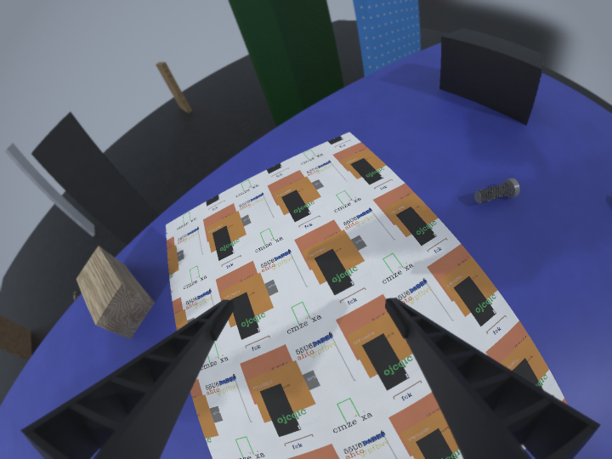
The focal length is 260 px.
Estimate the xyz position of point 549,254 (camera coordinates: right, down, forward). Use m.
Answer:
(0.179, 0.018, 0.128)

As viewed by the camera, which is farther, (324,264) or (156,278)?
(156,278)

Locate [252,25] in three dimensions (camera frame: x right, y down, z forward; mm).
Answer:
(-343, -1316, 1271)

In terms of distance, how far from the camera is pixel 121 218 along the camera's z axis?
4.113ft

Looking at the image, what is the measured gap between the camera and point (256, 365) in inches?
5.58

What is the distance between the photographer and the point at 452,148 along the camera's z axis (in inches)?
8.06

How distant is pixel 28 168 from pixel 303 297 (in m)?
2.553

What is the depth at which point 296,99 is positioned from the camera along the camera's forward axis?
1.851 meters

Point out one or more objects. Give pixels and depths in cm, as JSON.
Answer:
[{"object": "block", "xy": [113, 294], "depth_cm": 15.0}, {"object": "bolt", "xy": [498, 191], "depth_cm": 15.6}, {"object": "box", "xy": [491, 72], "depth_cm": 19.4}]

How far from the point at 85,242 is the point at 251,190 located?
2.698 m

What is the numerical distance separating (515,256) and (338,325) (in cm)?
13.3

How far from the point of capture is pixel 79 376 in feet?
0.504

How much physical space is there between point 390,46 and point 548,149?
1241 millimetres

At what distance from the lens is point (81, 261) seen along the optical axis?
68.51 inches

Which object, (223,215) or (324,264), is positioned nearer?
(324,264)

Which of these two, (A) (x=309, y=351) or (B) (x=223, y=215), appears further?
(B) (x=223, y=215)

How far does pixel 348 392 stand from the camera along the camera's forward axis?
0.122m

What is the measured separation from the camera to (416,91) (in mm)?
273
